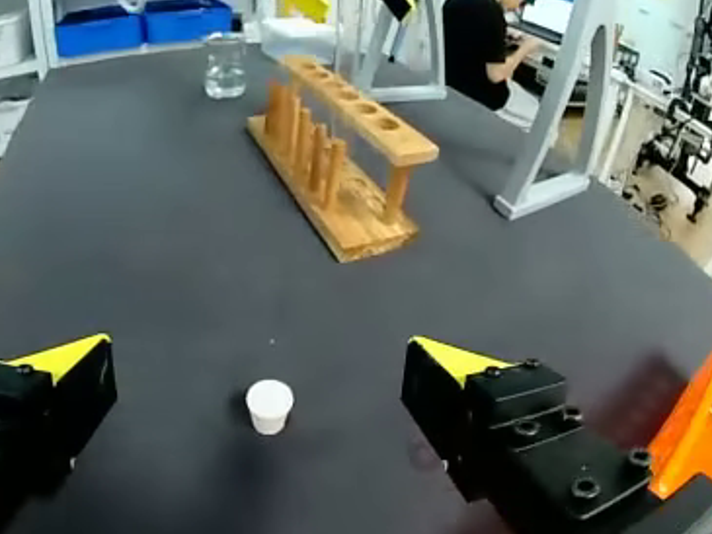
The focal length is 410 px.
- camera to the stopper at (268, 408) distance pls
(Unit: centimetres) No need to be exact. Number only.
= 18
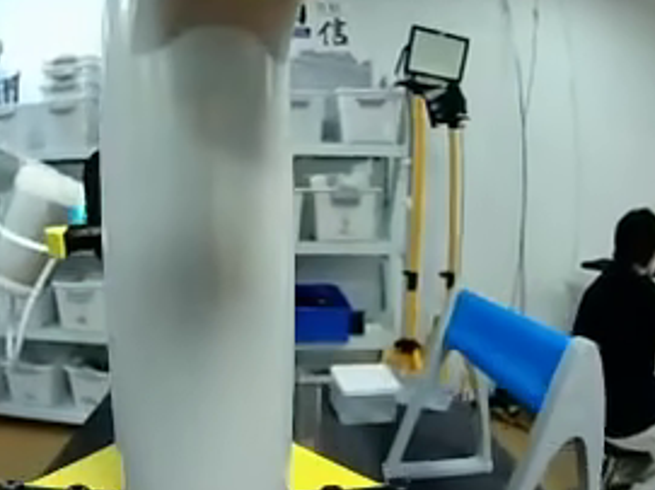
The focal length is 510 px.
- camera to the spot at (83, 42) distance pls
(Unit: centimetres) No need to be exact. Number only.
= 246
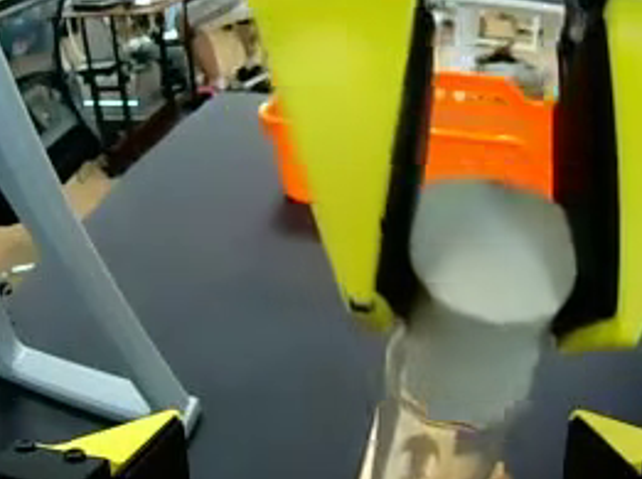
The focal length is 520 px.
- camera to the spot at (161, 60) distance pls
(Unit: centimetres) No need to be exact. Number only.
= 245
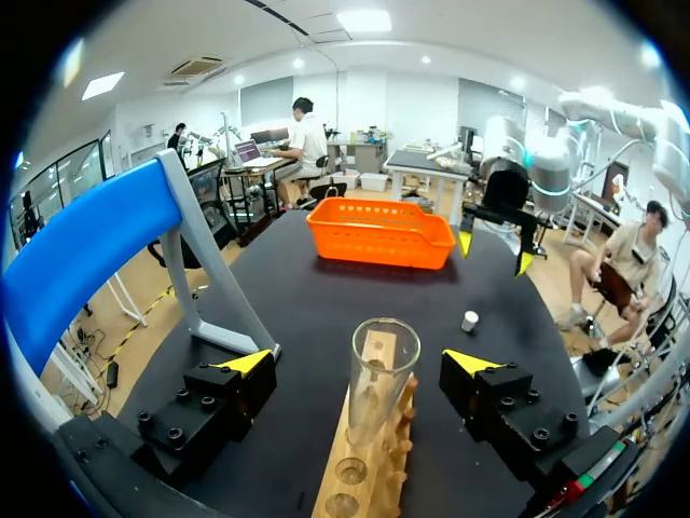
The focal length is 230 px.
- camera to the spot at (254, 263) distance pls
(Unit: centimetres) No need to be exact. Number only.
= 46
